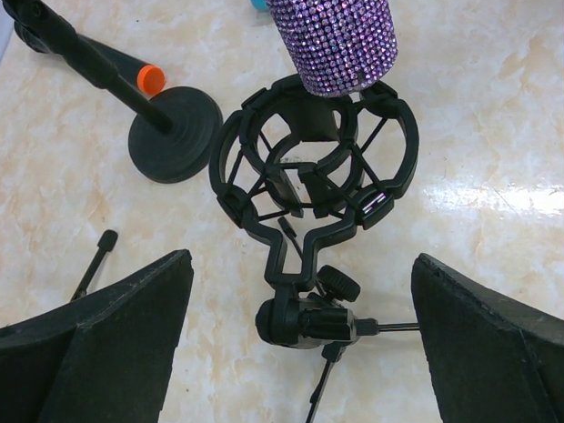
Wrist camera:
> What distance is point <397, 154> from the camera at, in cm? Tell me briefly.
Relative to the camera, point <397, 154> sits at a depth of 34.7 centimeters.
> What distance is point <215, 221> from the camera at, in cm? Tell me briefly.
Relative to the camera, point <215, 221> sits at a depth of 38.8 centimeters.
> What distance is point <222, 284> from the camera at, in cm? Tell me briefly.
Relative to the camera, point <222, 284> sits at a depth of 36.6 centimeters.
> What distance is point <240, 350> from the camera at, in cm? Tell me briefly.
Relative to the camera, point <240, 350> sits at a depth of 34.3 centimeters.
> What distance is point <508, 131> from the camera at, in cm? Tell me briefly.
Relative to the camera, point <508, 131> sits at a depth of 32.1 centimeters.
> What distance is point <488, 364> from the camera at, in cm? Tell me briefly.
Relative to the camera, point <488, 364> sits at a depth of 8.5 centimeters.
